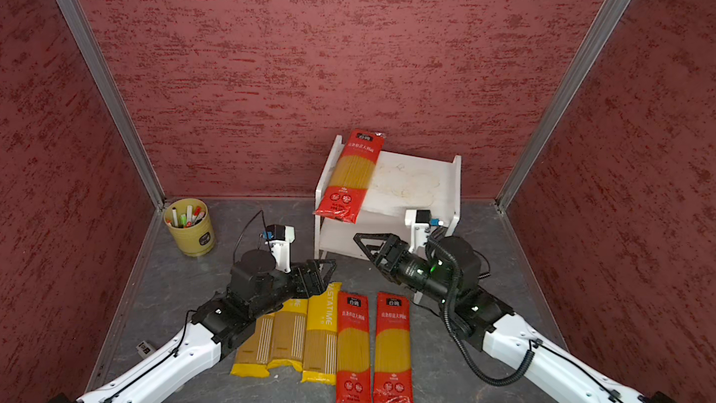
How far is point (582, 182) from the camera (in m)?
0.913
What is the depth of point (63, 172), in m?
0.797
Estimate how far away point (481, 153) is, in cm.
112.0
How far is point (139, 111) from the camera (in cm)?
100.9
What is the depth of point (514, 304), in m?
0.995
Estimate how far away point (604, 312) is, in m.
0.840
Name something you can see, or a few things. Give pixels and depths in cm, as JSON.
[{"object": "yellow pen holder cup", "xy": [188, 218], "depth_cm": 102.7}]
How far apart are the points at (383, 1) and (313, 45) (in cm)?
17.8
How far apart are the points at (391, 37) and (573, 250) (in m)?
0.716
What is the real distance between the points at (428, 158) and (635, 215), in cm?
44.1
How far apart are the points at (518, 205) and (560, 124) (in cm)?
28.4
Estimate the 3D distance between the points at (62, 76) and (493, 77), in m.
1.032
